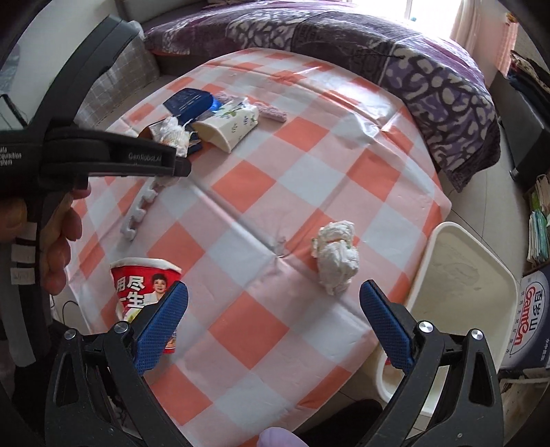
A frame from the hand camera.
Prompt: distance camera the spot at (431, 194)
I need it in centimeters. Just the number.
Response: 22.0

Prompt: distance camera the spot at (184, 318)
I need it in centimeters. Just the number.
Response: 18.2

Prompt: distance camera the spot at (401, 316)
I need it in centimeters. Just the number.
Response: 7.3

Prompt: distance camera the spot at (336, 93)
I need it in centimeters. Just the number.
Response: 30.1

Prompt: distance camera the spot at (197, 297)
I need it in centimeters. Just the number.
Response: 19.0

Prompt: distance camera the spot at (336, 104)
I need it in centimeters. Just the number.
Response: 28.7

